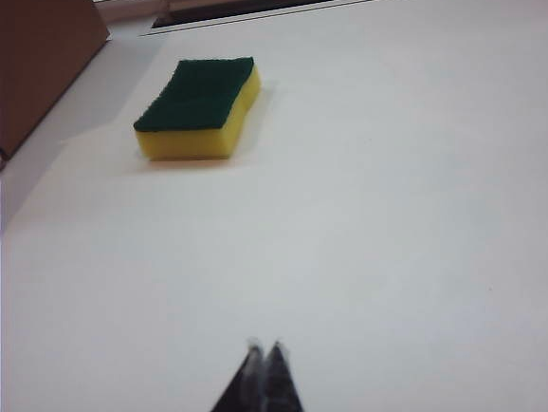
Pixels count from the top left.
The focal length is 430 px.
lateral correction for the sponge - 79 mm to the left
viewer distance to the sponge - 314 mm
